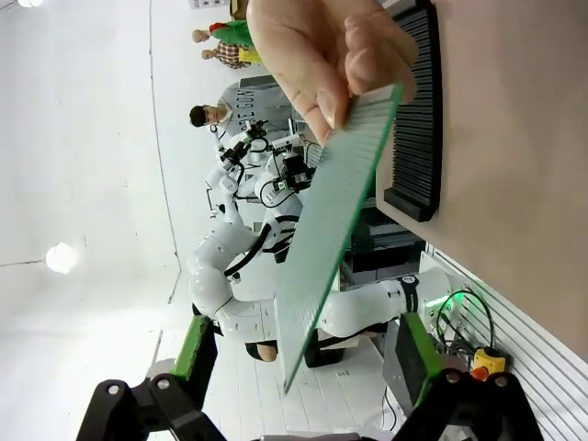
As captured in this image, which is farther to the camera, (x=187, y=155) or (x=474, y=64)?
(x=187, y=155)

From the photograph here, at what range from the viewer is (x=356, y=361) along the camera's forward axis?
334.2 cm

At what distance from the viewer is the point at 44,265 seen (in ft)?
15.81

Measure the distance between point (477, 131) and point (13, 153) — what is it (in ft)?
20.61

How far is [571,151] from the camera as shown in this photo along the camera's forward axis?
0.31 meters

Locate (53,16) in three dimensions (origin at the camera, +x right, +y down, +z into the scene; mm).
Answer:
(-3902, -3417, 3461)

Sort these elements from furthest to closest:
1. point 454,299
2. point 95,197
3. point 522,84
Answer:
1. point 95,197
2. point 454,299
3. point 522,84

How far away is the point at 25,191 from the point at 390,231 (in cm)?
573.4

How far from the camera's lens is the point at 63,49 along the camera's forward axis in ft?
12.32

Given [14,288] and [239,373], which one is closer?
[239,373]

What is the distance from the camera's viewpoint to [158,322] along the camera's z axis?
417.4cm

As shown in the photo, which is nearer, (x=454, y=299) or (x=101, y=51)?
(x=454, y=299)

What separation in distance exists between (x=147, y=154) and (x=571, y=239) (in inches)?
214.15

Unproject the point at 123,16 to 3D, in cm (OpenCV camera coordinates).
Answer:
(-268.1, -329.9, 389.9)

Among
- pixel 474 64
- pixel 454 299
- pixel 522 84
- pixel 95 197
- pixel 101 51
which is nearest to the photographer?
pixel 522 84

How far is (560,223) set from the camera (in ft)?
1.13

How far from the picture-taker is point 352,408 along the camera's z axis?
108.31 inches

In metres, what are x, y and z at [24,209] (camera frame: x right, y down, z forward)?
(-4.754, -0.334, 4.398)

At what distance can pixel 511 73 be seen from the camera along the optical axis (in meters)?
0.39

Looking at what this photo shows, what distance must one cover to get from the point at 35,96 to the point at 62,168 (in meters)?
1.35

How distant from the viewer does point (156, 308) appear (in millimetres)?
4515

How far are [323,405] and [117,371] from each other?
232.6cm

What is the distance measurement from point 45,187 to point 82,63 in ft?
7.04
